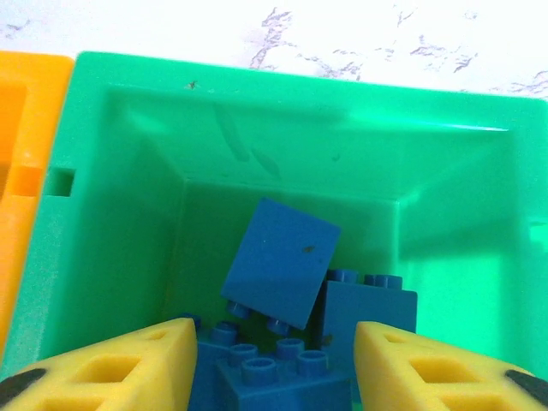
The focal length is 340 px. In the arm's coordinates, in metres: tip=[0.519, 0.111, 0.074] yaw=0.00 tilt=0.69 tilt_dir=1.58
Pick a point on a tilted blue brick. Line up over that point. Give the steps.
Tilted blue brick: pixel (282, 261)
Going straight down, the gripper lands at: (277, 330)
Offset right in the picture ≈ 0.002 m
Offset up in the picture ≈ 0.024 m
Picture right, in the arm's axes = (cos(yaw), sin(yaw)) = (cos(0.00), sin(0.00)) = (1.000, 0.000)
Picture up, in the arm's axes = (-sin(yaw), cos(yaw)) = (0.000, 1.000)
Move = offset right × picture right + offset up × picture up = 0.002 × (1.000, 0.000) + 0.024 × (0.000, 1.000) = (0.002, 0.024) m
Target = tip + move = (0.519, 0.111) + (0.002, 0.024) = (0.521, 0.135) m
Length of the move = √(0.002² + 0.024²) = 0.024 m
Lined up already (within 0.02 m)? 0.024 ≥ 0.02, so no
